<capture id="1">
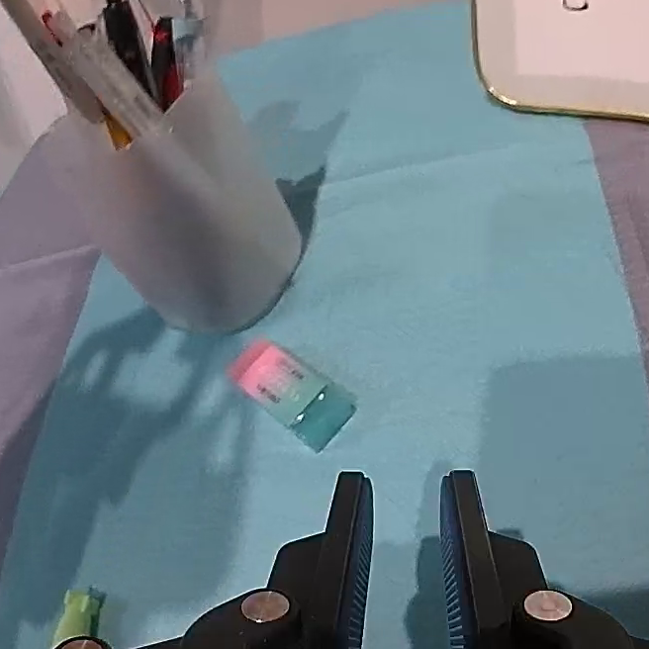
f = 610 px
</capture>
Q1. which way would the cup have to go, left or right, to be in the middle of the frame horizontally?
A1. Right

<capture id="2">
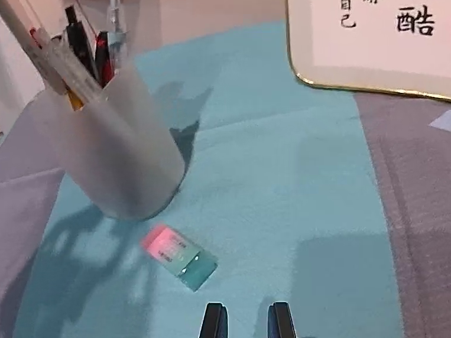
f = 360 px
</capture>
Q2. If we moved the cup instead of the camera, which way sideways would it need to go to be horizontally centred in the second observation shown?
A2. Right

